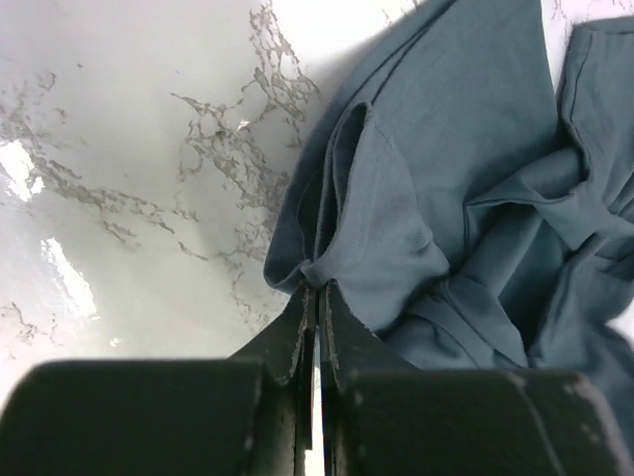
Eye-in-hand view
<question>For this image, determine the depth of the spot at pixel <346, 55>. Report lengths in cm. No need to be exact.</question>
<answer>About 19 centimeters from the camera.</answer>
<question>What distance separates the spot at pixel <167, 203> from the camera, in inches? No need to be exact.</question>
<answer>7 inches, roughly.</answer>
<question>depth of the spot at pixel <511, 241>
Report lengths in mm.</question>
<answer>Around 250 millimeters.</answer>
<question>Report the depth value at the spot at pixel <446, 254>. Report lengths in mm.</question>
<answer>Roughly 253 millimeters.</answer>
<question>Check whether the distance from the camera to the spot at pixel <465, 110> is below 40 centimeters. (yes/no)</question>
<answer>yes</answer>
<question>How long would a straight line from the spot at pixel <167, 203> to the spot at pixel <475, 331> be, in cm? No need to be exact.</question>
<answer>They're about 18 centimeters apart.</answer>
